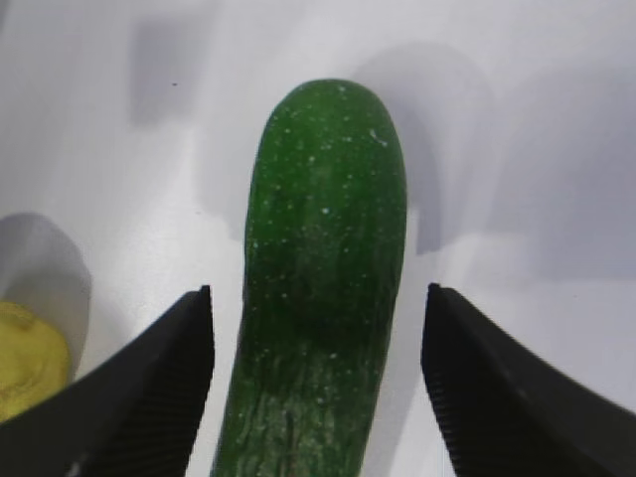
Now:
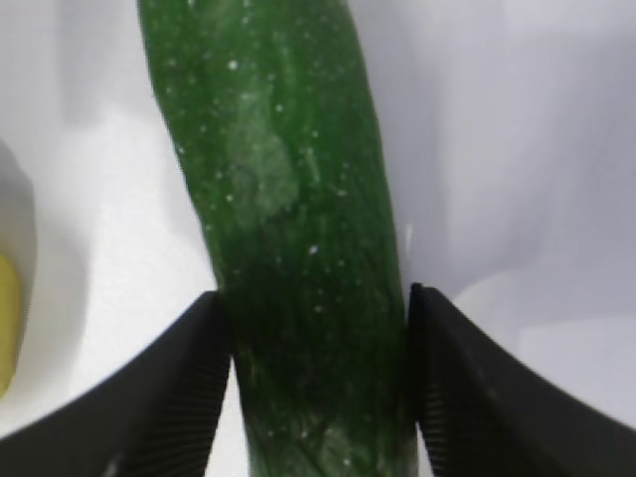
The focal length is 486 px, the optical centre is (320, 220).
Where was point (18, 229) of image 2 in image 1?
[73, 310]
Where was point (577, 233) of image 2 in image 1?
[530, 335]
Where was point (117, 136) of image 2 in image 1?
[165, 240]
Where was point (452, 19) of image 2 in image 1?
[429, 167]
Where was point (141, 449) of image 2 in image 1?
on the gripper
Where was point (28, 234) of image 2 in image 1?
[80, 315]
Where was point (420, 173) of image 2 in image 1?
[404, 280]
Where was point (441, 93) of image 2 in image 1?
[421, 220]
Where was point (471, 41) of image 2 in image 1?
[443, 183]
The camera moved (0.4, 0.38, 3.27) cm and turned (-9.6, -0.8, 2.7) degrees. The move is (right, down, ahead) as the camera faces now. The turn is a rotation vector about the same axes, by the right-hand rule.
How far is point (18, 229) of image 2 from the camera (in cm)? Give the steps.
Same point in image 1: (73, 310)
Lens distortion: small
Corrected for the turn = (73, 310) rotated by (9.6, 0.8, -2.7) degrees = (88, 238)
Parallax in x = 88 - 18 = 70 px
Pixels from centre = 88 - 320 = -232 px
Depth = (focal length · move right - pixels from centre · move ahead) / parallax = (486 · 0.4 - (-232) · 3.27) / 70 = (194.4 - (-758.64)) / 70 = 953.04 / 70 = 13.6 cm
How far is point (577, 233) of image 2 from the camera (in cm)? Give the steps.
Same point in image 1: (530, 335)
Lens distortion: small
Corrected for the turn = (530, 335) rotated by (9.6, 0.8, -2.7) degrees = (536, 242)
Parallax in x = 536 - 577 = -41 px
Pixels from centre = 536 - 320 = 216 px
Depth = (focal length · move right - pixels from centre · move ahead) / parallax = (486 · 0.4 - 216 · 3.27) / (-41) = (194.4 - 706.32) / (-41) = -511.92 / (-41) = 12.5 cm
